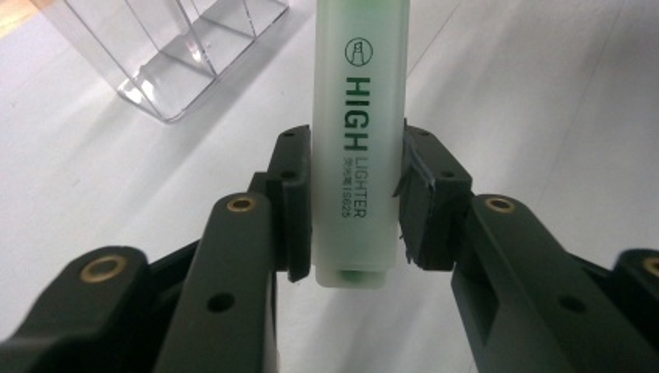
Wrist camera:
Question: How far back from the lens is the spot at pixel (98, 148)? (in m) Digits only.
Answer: 0.203

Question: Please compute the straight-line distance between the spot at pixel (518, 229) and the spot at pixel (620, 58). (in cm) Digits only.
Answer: 20.2

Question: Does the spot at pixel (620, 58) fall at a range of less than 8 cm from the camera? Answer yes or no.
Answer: no

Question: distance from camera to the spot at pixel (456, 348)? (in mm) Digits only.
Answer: 135

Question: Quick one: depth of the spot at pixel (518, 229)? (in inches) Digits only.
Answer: 2.7

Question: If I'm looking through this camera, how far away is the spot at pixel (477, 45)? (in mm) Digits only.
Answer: 211

